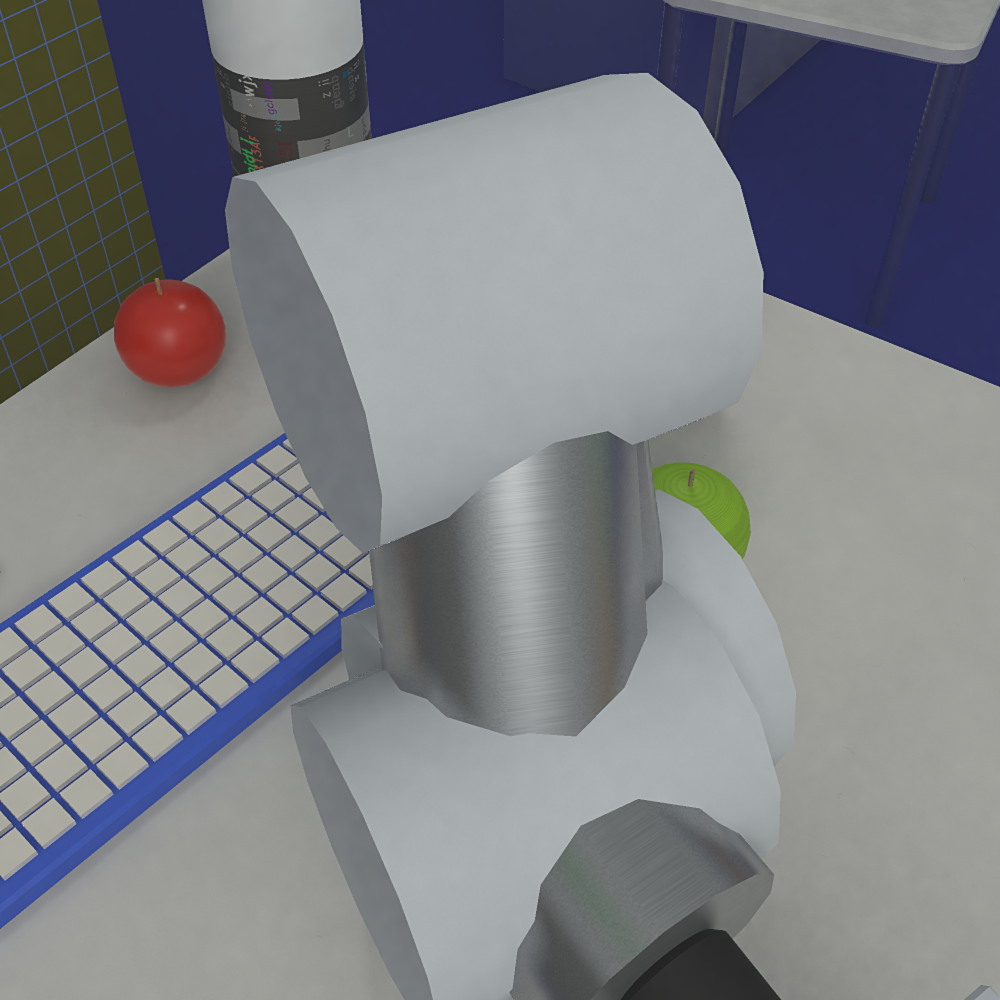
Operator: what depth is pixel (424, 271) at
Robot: In this image, the depth of pixel (424, 271) is roughly 29 centimeters.
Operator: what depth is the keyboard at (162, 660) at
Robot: In this image, the depth of the keyboard at (162, 660) is roughly 58 centimeters.
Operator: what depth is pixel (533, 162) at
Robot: In this image, the depth of pixel (533, 162) is roughly 31 centimeters.
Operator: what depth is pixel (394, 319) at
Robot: In this image, the depth of pixel (394, 319) is roughly 29 centimeters.
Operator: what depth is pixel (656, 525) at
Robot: In this image, the depth of pixel (656, 525) is roughly 38 centimeters.
